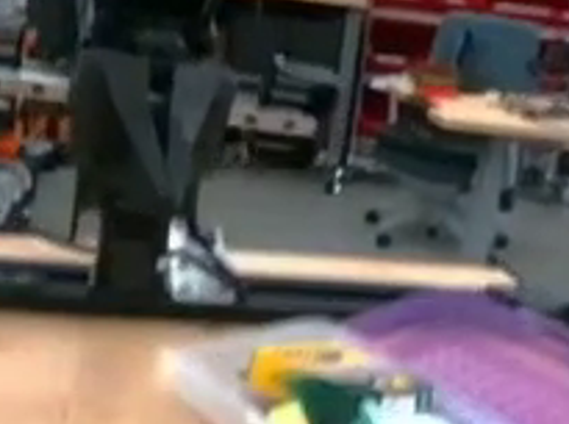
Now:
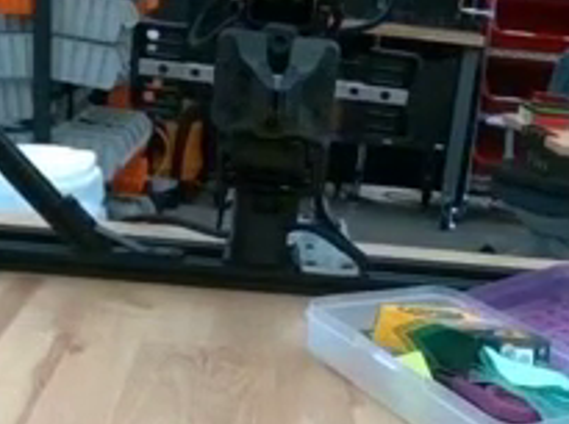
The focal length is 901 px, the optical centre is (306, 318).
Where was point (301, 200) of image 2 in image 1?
[171, 221]
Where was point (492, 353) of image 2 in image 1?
[372, 407]
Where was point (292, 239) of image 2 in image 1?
[163, 265]
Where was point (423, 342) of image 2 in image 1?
[300, 391]
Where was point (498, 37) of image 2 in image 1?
out of view
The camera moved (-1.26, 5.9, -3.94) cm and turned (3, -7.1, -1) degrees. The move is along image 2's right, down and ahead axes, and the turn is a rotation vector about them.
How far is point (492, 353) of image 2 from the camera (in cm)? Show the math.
In image 1: (372, 407)
Lens distortion: small
Without the rotation = (372, 407) rotated by (-3, 7.1, 1) degrees = (485, 459)
Shift in y = 459 - 353 = 106 px
Pixels from centre = 459 - 318 = 141 px
Depth = (focal length · move down - pixels from centre · move ahead) / shift = (901 · 5.9 - 141 · (-3.94)) / 106 = (5315.9 - (-555.54)) / 106 = 5871.44 / 106 = 55.4 cm
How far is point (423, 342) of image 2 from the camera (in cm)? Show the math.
In image 1: (300, 391)
Lens distortion: small
Without the rotation = (300, 391) rotated by (-3, 7.1, 1) degrees = (411, 440)
Shift in y = 440 - 342 = 98 px
Pixels from centre = 440 - 318 = 122 px
Depth = (focal length · move down - pixels from centre · move ahead) / shift = (901 · 5.9 - 122 · (-3.94)) / 98 = (5315.9 - (-480.68)) / 98 = 5796.58 / 98 = 59.1 cm
